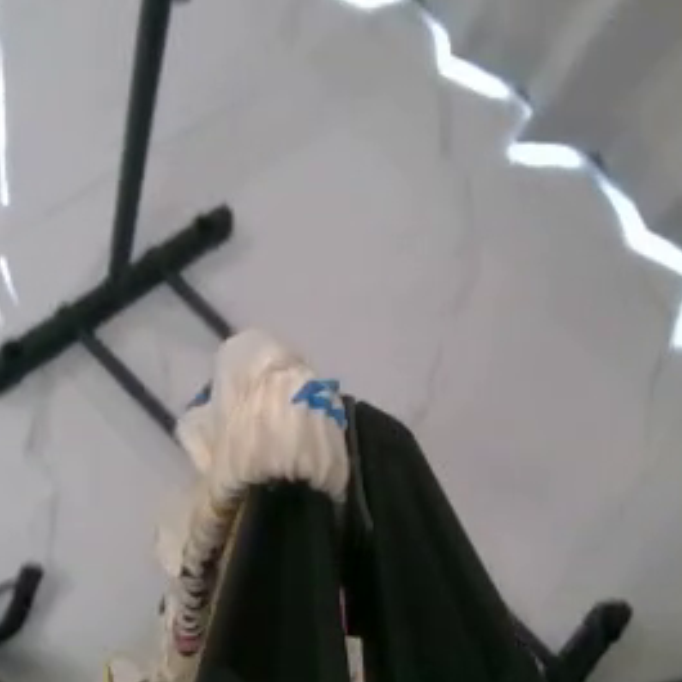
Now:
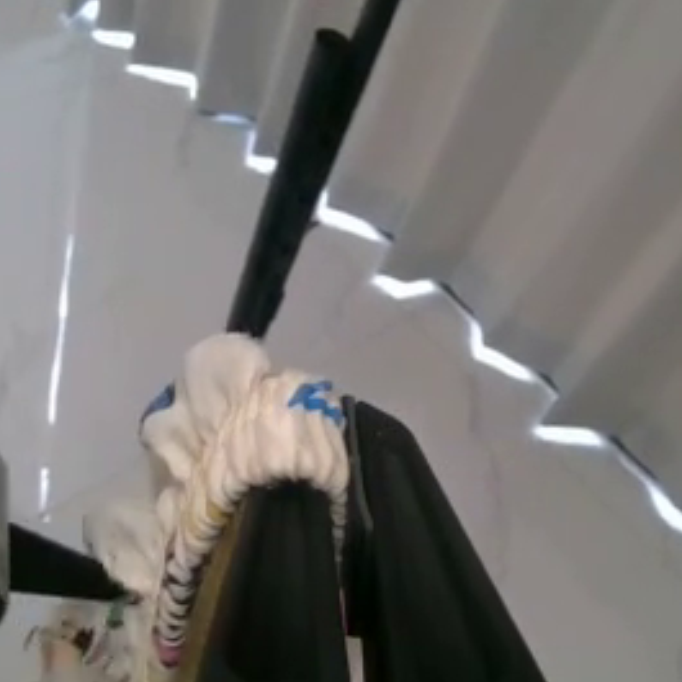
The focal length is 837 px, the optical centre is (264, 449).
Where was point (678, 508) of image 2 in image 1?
[650, 229]
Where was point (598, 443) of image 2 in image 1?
[574, 163]
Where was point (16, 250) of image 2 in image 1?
out of view
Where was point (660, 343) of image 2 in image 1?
[647, 37]
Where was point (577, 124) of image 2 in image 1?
out of view
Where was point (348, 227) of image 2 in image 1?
out of view
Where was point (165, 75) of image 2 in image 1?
out of view
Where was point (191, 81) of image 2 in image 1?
out of view
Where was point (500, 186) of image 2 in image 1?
out of view
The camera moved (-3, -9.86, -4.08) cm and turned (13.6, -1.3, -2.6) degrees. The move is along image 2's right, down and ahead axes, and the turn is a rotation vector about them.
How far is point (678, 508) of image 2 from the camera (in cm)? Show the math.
Match in image 1: (650, 229)
Lens distortion: small
Corrected for the turn = (650, 229) rotated by (-13.6, 1.3, 2.6) degrees = (666, 449)
Disparity in y = 449 - 508 = -59 px
Pixels from centre = 449 - 449 = 0 px
Depth = (focal length * move down - pixels from centre * move ahead) / disparity = (837 * (-9.86) - 0 * (-4.08)) / (-59) = (-8252.82 - 0) / (-59) = -8252.82 / (-59) = 139.9 cm
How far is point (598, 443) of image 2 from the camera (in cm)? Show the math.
Match in image 1: (574, 163)
Lens distortion: small
Corrected for the turn = (574, 163) rotated by (-13.6, 1.3, 2.6) degrees = (588, 384)
Disparity in y = 384 - 443 = -59 px
Pixels from centre = 384 - 449 = -65 px
Depth = (focal length * move down - pixels from centre * move ahead) / disparity = (837 * (-9.86) - (-65) * (-4.08)) / (-59) = (-8252.82 - 265.2) / (-59) = -8518.02 / (-59) = 144.4 cm
